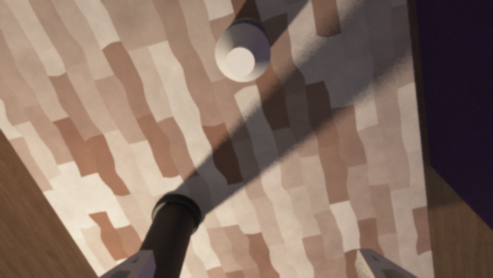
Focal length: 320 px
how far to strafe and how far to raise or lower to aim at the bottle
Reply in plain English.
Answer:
0.010 metres left and 0.025 metres up to line up with the bottle.
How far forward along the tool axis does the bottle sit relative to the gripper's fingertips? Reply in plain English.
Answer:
The bottle: 0.249 metres.
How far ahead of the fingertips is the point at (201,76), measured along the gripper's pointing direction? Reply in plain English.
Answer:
Approximately 0.403 metres.
